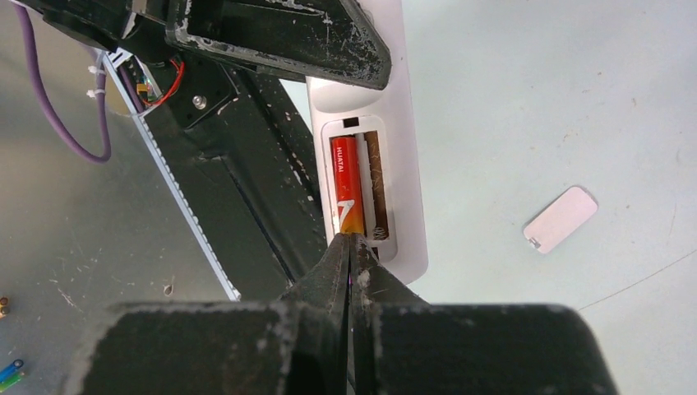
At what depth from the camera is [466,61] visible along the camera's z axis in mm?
315

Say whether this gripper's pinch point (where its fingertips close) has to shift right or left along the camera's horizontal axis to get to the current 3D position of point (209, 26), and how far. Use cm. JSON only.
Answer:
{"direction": "left", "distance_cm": 5.5}

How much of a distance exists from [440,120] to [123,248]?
0.36 meters

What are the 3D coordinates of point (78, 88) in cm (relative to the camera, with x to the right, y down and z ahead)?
(-32.0, -12.9, 41.0)

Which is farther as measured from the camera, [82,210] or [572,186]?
[82,210]

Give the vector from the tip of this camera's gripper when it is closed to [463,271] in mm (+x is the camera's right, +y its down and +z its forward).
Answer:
(100, 46, 161)

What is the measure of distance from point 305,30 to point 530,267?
26.7 centimetres

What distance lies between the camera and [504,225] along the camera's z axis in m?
0.30

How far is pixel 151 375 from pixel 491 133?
0.32 metres

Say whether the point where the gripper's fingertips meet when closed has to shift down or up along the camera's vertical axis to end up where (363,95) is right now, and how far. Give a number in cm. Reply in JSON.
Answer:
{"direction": "up", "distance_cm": 5.7}

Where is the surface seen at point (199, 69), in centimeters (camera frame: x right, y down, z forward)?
(-15.9, -13.5, 36.6)

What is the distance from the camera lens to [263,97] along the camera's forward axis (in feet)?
1.19

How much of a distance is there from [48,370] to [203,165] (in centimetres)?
30.9

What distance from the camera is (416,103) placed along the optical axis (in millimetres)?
324

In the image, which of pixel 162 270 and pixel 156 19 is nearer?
pixel 156 19

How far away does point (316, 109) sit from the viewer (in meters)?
0.15

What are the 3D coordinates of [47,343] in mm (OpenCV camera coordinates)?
(-355, 169, 409)

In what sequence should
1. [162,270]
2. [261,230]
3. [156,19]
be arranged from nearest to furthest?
[156,19] → [261,230] → [162,270]

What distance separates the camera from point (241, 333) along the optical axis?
3.3 cm

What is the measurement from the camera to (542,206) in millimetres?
298

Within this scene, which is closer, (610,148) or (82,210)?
(610,148)

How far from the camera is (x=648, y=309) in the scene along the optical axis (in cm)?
27.9

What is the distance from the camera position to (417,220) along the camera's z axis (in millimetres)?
147

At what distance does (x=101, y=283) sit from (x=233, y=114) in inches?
9.56

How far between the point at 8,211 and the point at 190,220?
25.8cm

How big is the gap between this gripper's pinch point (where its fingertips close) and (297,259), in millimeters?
205

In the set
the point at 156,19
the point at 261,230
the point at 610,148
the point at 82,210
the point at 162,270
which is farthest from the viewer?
the point at 82,210
